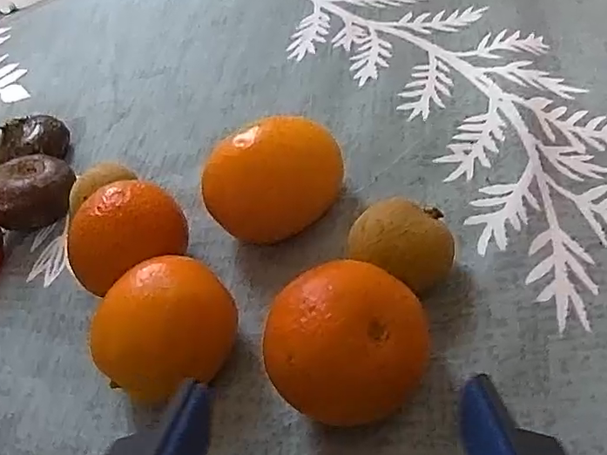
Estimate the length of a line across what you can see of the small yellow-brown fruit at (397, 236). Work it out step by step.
True size ≈ 2.8 cm
Edges: (360, 216), (452, 265)
Size in pixels = √((452 − 360)² + (265 − 216)²) = 104 px
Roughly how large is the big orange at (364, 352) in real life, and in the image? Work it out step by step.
True size ≈ 3.7 cm
Edges: (271, 306), (419, 380)
Size in pixels = √((419 − 271)² + (380 − 306)²) = 165 px
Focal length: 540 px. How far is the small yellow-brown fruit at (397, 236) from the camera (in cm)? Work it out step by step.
Depth = focal length × true size ÷ size in pixels = 540 × 2.8 ÷ 104 = 14.5 cm
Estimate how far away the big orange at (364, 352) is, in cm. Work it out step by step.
Depth = focal length × true size ÷ size in pixels = 540 × 3.7 ÷ 165 = 12.1 cm
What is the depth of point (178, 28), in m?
0.29
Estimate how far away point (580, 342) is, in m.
0.13
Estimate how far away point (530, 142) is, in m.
0.17
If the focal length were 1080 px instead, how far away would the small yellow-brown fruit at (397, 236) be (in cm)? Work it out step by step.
Depth = focal length × true size ÷ size in pixels = 1080 × 2.8 ÷ 104 = 29.1 cm
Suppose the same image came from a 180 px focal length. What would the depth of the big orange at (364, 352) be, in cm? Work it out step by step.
Depth = focal length × true size ÷ size in pixels = 180 × 3.7 ÷ 165 = 4.0 cm
